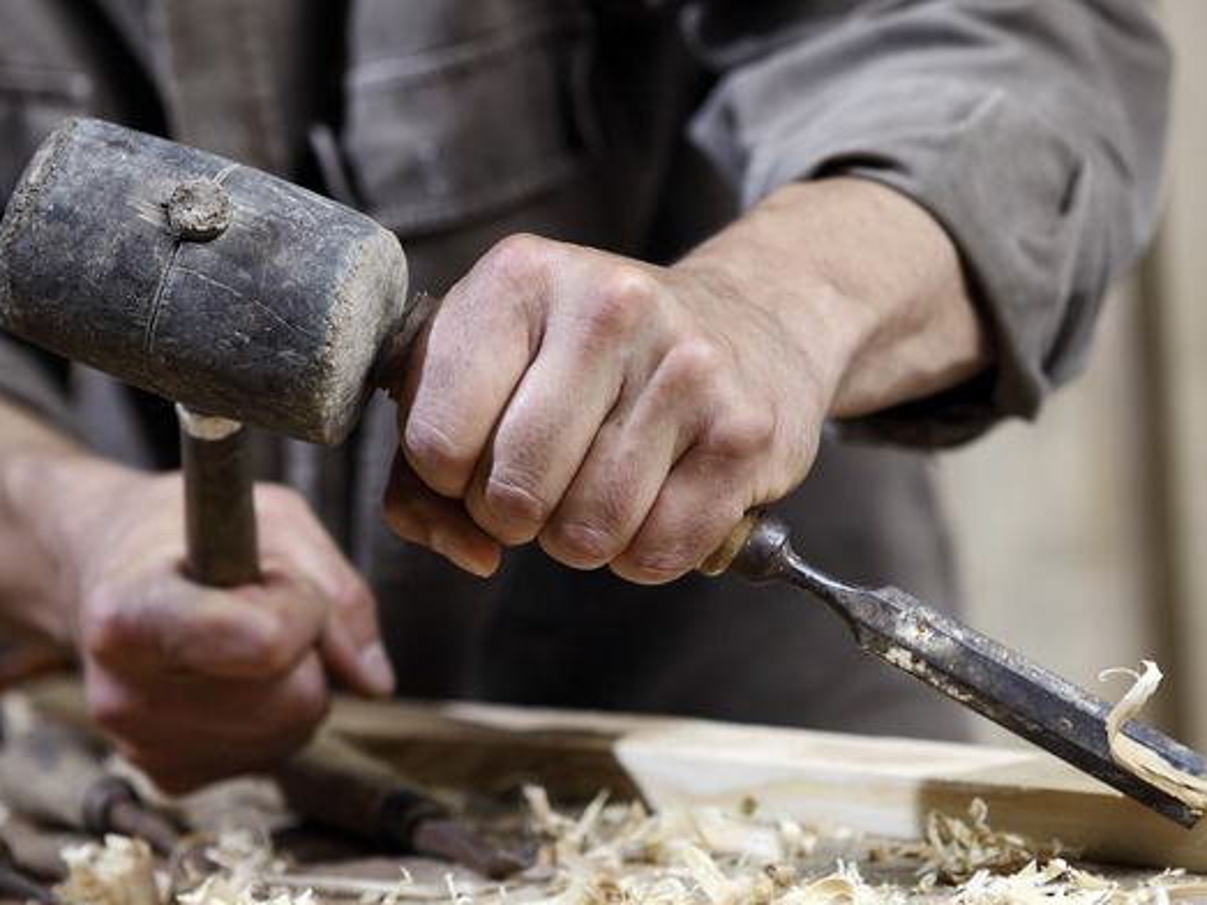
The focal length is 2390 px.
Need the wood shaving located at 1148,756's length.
1.7 inches end to end.
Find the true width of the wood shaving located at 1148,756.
I'd put it at 0.3 inches.
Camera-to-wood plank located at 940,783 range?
Roughly 28.0 inches.
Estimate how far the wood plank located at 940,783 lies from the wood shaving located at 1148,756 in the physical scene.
Around 3.3 inches, point to point.
